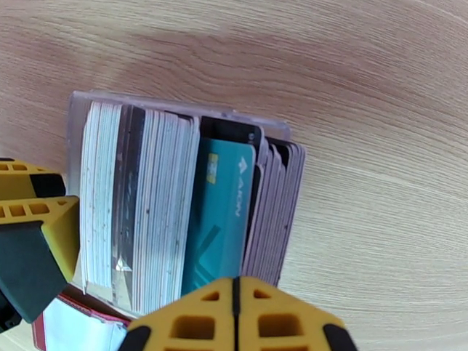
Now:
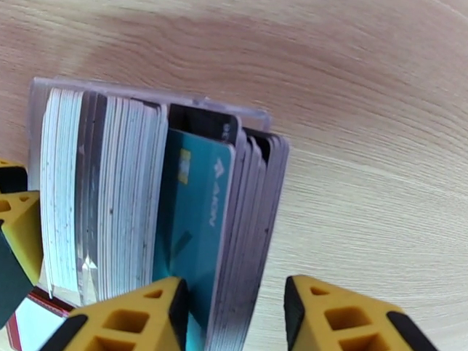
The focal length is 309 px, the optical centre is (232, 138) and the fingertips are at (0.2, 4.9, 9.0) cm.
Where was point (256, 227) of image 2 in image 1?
[277, 223]
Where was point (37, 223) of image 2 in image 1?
[74, 224]
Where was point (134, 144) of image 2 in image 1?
[170, 152]
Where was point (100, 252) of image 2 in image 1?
[136, 249]
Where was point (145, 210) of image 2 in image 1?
[179, 210]
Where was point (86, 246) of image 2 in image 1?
[120, 246]
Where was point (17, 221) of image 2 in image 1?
[55, 222]
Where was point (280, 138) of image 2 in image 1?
[297, 146]
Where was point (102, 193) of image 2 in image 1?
[140, 195]
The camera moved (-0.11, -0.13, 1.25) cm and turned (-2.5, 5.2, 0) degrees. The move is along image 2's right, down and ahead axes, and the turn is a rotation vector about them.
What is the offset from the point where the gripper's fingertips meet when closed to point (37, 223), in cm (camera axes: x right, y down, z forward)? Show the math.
In image 1: (74, 224)
Lens distortion: small
Corrected for the turn = (74, 224) rotated by (2.5, -5.2, 0) degrees = (39, 214)
Parallax in y = 214 - 223 = -9 px, too small to triangulate
Estimated depth ≈ 10.8 cm
Right of the camera ≈ -8.5 cm
Down from the camera ≈ 3.7 cm
Offset = (right, down, depth) - fingertips = (-8.5, 3.7, 10.8) - (0.2, 4.9, 9.0) = (-8.7, -1.2, 1.8) cm
Would closing now pinch that exact spot? no
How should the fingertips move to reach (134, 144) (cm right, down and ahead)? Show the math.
In image 1: (170, 152)
Lens distortion: small
Corrected for the turn = (170, 152) rotated by (2.5, -5.2, 0) degrees = (140, 139)
Parallax in x = 140 - 134 = 6 px, too small to triangulate
Estimated depth ≈ 8.9 cm
Right of the camera = (x - centre x) * depth / focal length = (134 - 232) * 8.9 / 309 = -2.8 cm
Down from the camera = (y - centre y) * depth / focal length = (144 - 138) * 8.9 / 309 = 0.2 cm
Offset = (right, down, depth) - fingertips = (-2.8, 0.2, 8.9) - (0.2, 4.9, 9.0) = (-3.0, -4.7, -0.1) cm
Would closing now pinch that exact spot? no
